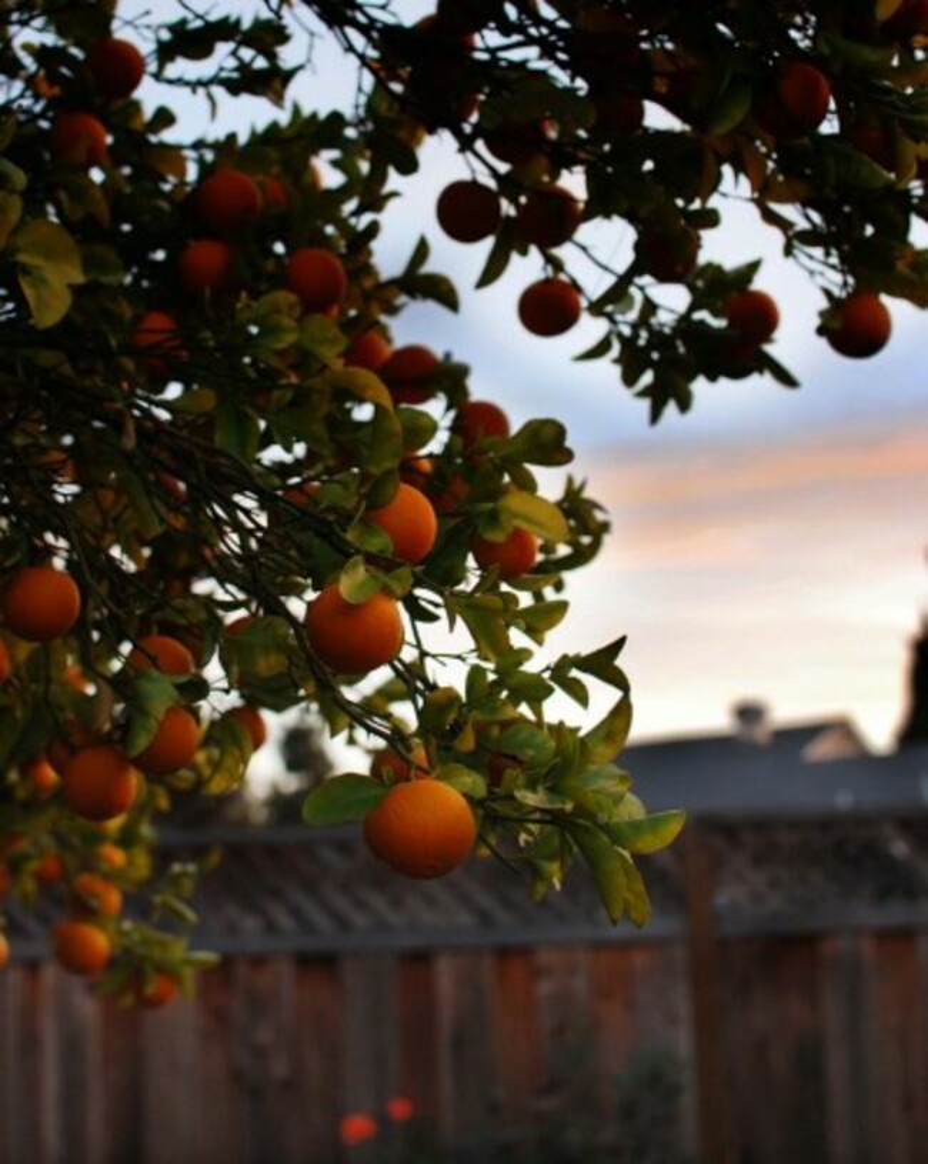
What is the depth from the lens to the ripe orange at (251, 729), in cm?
220.5
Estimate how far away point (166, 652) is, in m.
2.02
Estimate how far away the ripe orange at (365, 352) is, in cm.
255.1
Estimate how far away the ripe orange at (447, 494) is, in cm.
225.2
